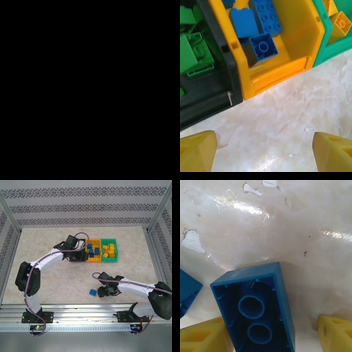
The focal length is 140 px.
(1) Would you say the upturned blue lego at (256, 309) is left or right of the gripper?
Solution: left
